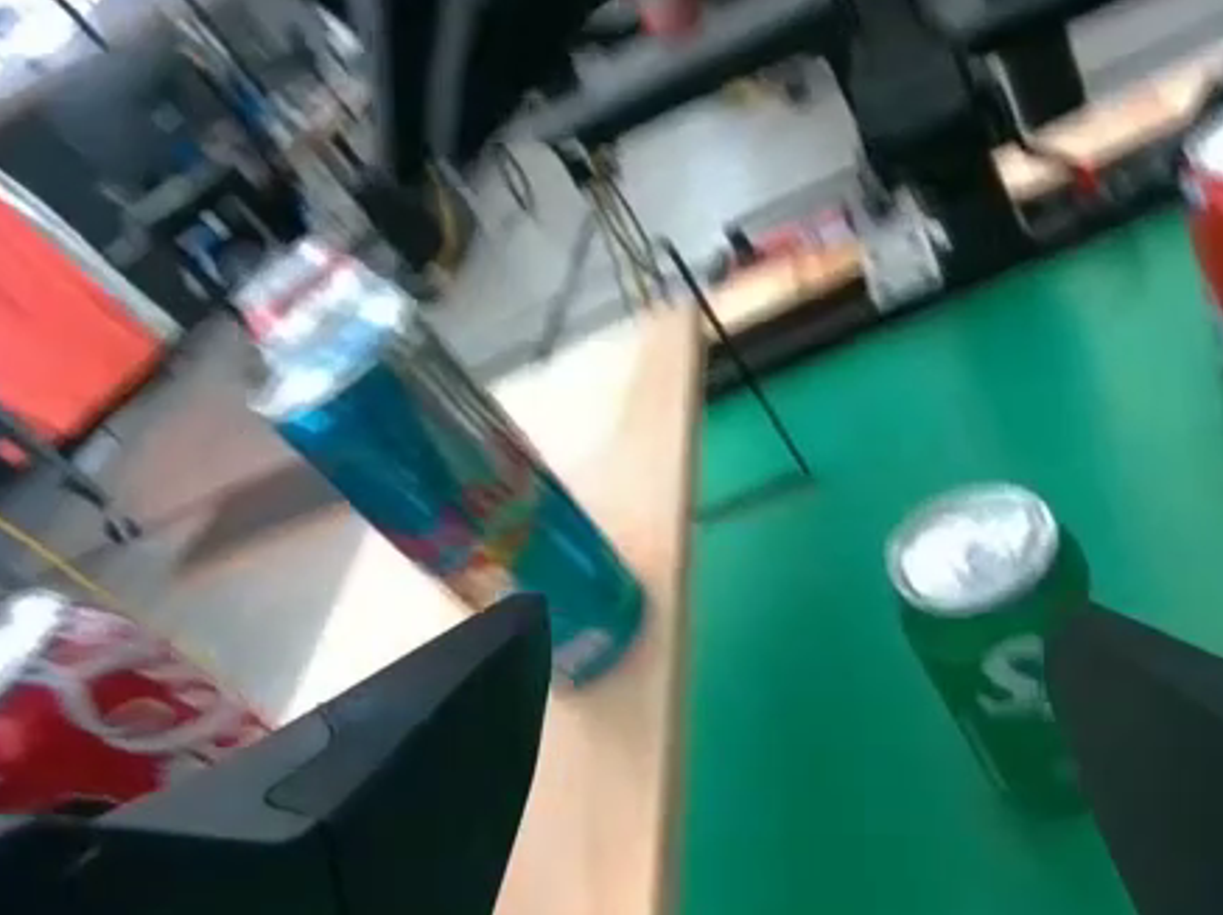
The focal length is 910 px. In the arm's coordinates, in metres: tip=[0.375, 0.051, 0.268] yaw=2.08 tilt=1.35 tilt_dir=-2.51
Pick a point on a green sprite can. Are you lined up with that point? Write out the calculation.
Green sprite can: pixel (983, 561)
Going straight down, the gripper lands: below the picture
Offset right in the picture ≈ 0.013 m
Offset up in the picture ≈ 0.146 m
Picture right, in the arm's axes = (cos(yaw), sin(yaw)) = (cos(2.08), sin(2.08)) = (-0.487, 0.873)
Picture up, in the arm's axes = (-sin(yaw), cos(yaw)) = (-0.873, -0.487)
Move = offset right · picture right + offset up · picture up = 0.013 · (-0.487, 0.873) + 0.146 · (-0.873, -0.487) = (-0.134, -0.060) m
Target = tip + move = (0.375, 0.051) + (-0.134, -0.060) = (0.241, -0.009) m
Length of the move = √((-0.134)² + (-0.060)²) = 0.147 m
Lined up (within 0.02 m)? 0.147 ≥ 0.02, so no
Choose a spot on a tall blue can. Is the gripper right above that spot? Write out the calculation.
Tall blue can: pixel (368, 398)
Going straight down, the gripper lands: below the picture
Offset right in the picture ≈ -0.117 m
Offset up in the picture ≈ 0.141 m
Picture right, in the arm's axes = (cos(yaw), sin(yaw)) = (cos(2.08), sin(2.08)) = (-0.487, 0.873)
Picture up, in the arm's axes = (-sin(yaw), cos(yaw)) = (-0.873, -0.487)
Move = offset right · picture right + offset up · picture up = -0.117 · (-0.487, 0.873) + 0.141 · (-0.873, -0.487) = (-0.066, -0.171) m
Target = tip + move = (0.375, 0.051) + (-0.066, -0.171) = (0.309, -0.120) m
Length of the move = √((-0.066)² + (-0.171)²) = 0.183 m
Lined up (within 0.02 m)? 0.183 ≥ 0.02, so no
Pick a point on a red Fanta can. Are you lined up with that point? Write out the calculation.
Red Fanta can: pixel (65, 717)
Going straight down, the gripper lands: below the picture
Offset right in the picture ≈ -0.217 m
Offset up in the picture ≈ 0.082 m
Picture right, in the arm's axes = (cos(yaw), sin(yaw)) = (cos(2.08), sin(2.08)) = (-0.487, 0.873)
Picture up, in the arm's axes = (-sin(yaw), cos(yaw)) = (-0.873, -0.487)
Move = offset right · picture right + offset up · picture up = -0.217 · (-0.487, 0.873) + 0.082 · (-0.873, -0.487) = (0.034, -0.229) m
Target = tip + move = (0.375, 0.051) + (0.034, -0.229) = (0.409, -0.178) m
Length of the move = √(0.034² + (-0.229)²) = 0.232 m
Lined up (within 0.02 m)? 0.232 ≥ 0.02, so no
